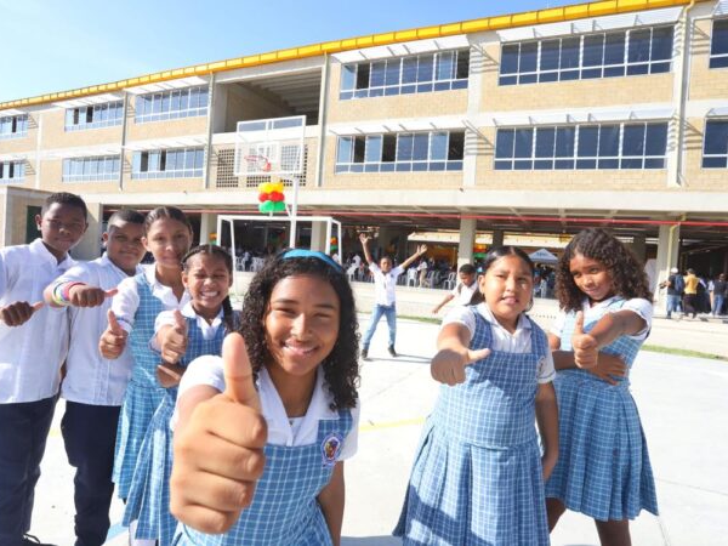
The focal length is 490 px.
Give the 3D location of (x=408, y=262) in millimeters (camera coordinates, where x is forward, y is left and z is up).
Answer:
(7912, -719, 169)

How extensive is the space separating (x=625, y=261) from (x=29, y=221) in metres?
30.5

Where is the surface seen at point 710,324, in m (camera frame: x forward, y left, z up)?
(13.89, -9.82, -1.46)

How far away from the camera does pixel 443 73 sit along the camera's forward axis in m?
19.2

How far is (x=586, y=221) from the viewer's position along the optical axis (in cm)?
1850

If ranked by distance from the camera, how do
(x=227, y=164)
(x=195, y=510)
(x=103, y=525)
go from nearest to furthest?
1. (x=195, y=510)
2. (x=103, y=525)
3. (x=227, y=164)

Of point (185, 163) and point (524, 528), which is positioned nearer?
point (524, 528)

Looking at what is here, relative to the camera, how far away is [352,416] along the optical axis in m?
1.57

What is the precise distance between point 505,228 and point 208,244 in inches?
902

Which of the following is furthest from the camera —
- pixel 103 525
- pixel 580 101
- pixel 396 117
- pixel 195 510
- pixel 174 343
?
pixel 396 117

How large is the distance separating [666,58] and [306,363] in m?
19.3

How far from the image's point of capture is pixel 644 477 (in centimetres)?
230

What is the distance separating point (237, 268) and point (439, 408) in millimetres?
21916

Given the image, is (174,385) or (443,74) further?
(443,74)

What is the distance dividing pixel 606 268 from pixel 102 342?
226cm

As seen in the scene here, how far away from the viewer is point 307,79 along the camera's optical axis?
23603mm

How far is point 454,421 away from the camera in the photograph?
80.1 inches

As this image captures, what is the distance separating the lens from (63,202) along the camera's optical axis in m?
2.33

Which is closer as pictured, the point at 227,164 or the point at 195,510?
the point at 195,510

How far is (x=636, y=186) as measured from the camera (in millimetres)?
16161

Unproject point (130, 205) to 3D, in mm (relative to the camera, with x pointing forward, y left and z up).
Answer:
(26841, 12914, 3730)

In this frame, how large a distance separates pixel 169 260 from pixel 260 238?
29848mm

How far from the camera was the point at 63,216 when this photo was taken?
231cm
